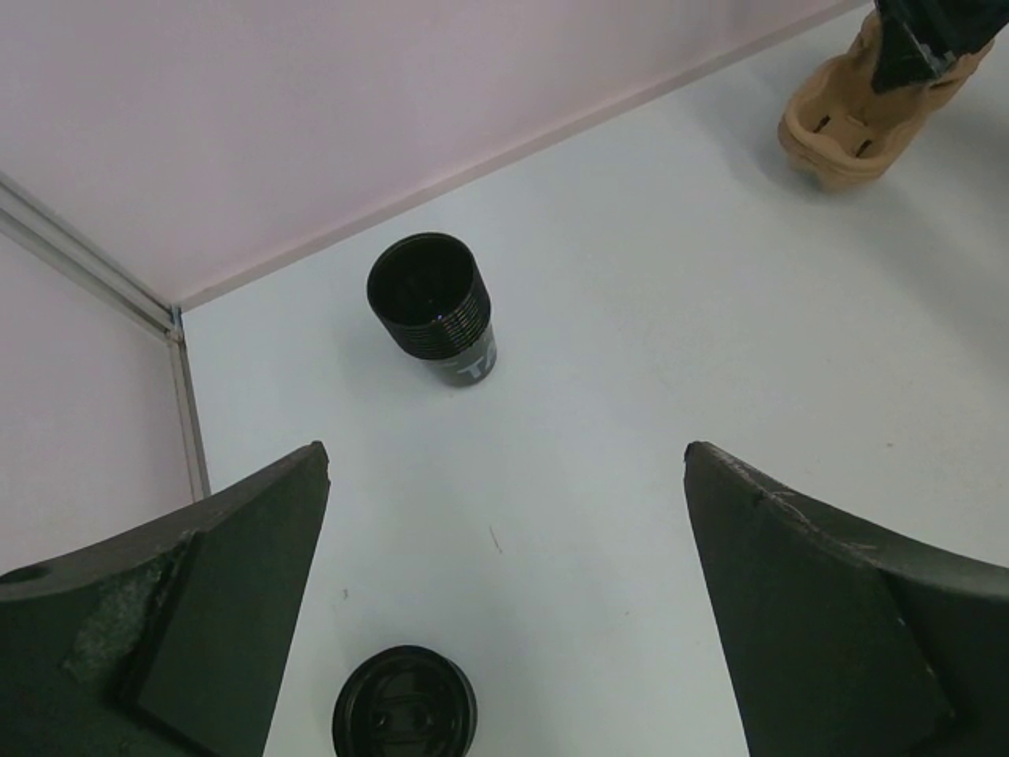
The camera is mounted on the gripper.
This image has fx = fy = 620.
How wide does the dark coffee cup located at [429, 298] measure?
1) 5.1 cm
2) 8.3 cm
2)
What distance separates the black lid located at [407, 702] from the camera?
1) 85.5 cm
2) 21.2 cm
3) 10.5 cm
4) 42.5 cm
4)
